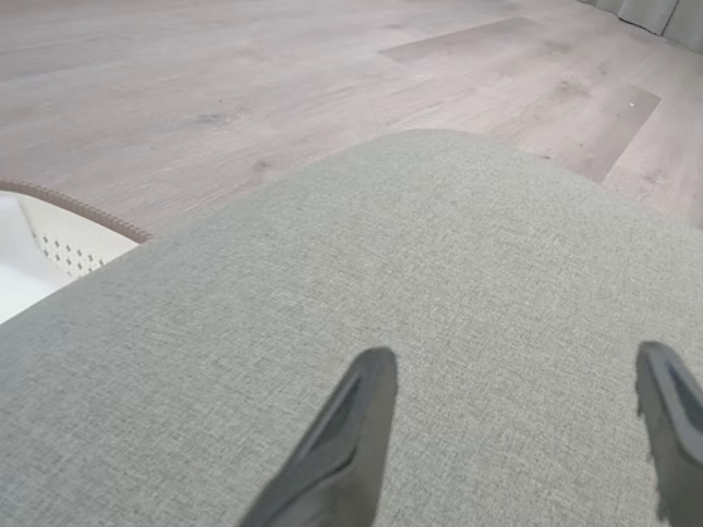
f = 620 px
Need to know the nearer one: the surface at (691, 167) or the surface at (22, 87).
The surface at (22, 87)

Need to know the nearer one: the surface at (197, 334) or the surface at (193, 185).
The surface at (197, 334)

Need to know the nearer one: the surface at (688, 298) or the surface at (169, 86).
The surface at (688, 298)

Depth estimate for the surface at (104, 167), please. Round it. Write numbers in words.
One hundred five centimetres

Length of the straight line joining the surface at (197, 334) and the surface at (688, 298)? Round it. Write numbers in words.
Twenty-seven centimetres

